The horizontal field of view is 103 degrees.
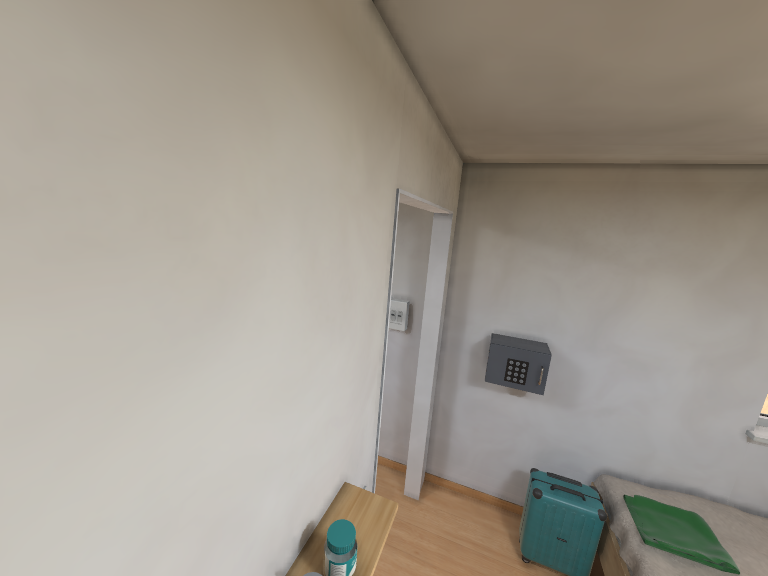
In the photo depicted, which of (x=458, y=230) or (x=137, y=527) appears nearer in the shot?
(x=137, y=527)

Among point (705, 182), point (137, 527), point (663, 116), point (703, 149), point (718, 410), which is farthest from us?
point (718, 410)

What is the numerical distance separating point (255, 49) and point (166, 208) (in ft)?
0.731

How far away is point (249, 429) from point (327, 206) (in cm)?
38.0

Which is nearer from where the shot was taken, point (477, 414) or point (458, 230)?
point (458, 230)

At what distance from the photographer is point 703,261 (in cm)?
161.6

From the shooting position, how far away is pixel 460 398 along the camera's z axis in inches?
87.70

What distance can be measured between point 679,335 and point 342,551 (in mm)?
2081

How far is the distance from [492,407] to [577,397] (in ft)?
1.749

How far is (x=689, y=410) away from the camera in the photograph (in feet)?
5.727

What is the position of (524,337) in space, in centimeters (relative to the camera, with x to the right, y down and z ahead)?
(92.2, 32.5, 200.0)

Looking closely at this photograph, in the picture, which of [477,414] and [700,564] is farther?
[477,414]

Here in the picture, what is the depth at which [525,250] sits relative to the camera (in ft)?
6.273

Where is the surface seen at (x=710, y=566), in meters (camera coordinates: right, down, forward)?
(1.479, 1.262, 1.380)

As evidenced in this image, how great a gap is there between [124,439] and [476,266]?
1.970 metres

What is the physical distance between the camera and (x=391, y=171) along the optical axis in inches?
32.22

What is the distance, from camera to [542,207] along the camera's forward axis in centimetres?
184.0

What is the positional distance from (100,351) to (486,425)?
2.360 meters

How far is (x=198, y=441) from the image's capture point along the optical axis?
0.362 m

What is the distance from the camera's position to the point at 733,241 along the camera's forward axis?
1.561m

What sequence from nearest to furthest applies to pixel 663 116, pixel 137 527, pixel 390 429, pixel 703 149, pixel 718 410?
pixel 137 527 < pixel 663 116 < pixel 703 149 < pixel 718 410 < pixel 390 429

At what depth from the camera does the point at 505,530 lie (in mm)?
2078

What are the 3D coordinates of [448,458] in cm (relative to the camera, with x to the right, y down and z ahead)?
(49.6, 131.1, 234.3)
